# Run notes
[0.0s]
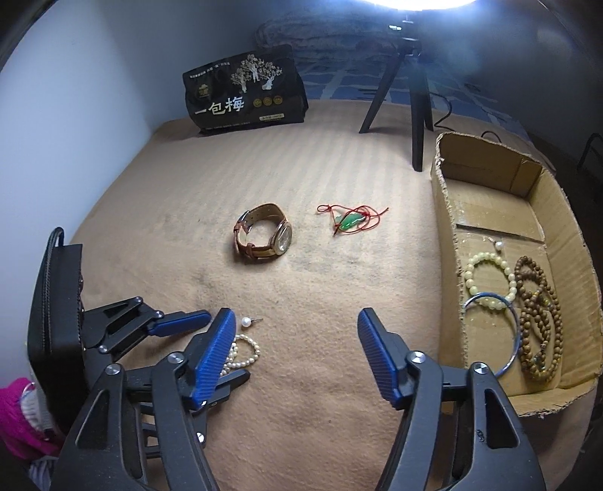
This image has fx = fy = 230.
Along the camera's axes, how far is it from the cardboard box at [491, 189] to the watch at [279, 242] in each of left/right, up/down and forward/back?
Left: 0.259 m, down: 0.069 m and forward: 0.007 m
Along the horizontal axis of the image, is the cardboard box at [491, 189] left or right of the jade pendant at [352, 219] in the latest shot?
Right
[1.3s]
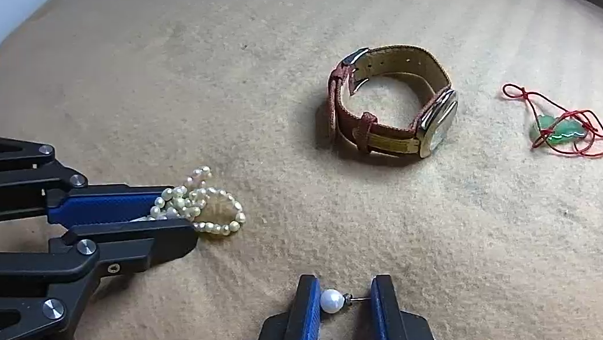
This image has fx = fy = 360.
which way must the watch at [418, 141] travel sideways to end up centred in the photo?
Left
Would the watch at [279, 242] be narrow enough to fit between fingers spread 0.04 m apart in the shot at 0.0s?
No
